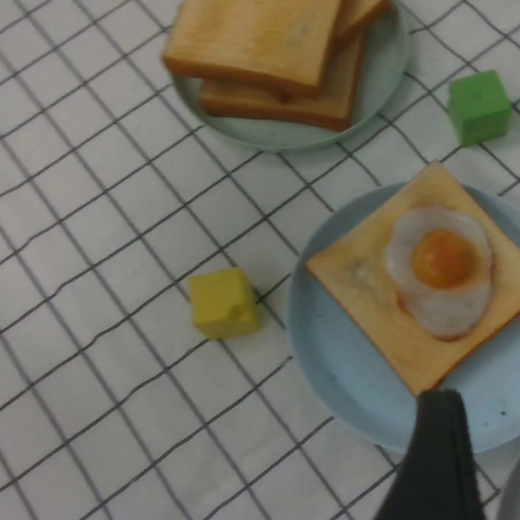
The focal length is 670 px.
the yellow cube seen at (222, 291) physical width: 1.6 inches
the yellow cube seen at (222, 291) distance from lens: 17.0 inches
